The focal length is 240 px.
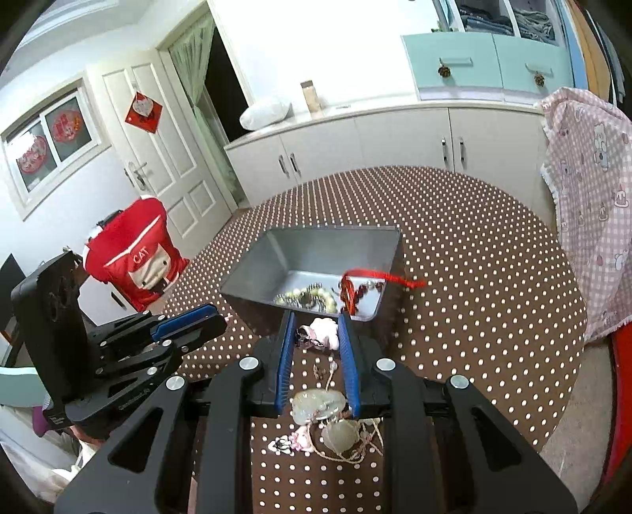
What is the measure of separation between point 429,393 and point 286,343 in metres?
0.056

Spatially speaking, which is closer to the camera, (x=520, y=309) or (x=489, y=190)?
(x=520, y=309)

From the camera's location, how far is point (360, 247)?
222mm

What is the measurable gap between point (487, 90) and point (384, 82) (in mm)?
606

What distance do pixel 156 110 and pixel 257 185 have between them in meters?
1.269

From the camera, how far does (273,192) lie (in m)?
1.294

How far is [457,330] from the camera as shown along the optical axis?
0.567 feet

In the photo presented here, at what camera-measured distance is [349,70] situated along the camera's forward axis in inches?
41.32

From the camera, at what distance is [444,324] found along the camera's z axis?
18.2 centimetres

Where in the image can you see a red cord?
[351, 297]

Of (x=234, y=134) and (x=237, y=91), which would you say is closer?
(x=237, y=91)

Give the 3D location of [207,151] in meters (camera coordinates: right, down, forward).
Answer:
(-1.036, -1.026, 2.037)

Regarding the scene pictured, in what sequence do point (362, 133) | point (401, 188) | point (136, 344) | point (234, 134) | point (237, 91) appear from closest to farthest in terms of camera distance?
point (136, 344), point (401, 188), point (362, 133), point (237, 91), point (234, 134)

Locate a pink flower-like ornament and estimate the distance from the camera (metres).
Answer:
(324,335), 0.116 metres

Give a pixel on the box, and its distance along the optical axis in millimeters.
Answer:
(312, 252), 256 millimeters

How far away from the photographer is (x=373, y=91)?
1.090 metres

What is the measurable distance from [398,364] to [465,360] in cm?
12.5

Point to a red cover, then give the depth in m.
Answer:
(134, 256), 0.806 m

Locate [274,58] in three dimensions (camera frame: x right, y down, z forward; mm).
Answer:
(-257, -1246, 1136)

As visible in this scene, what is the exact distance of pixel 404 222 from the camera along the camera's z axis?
0.306 meters

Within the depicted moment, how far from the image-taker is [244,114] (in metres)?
1.281
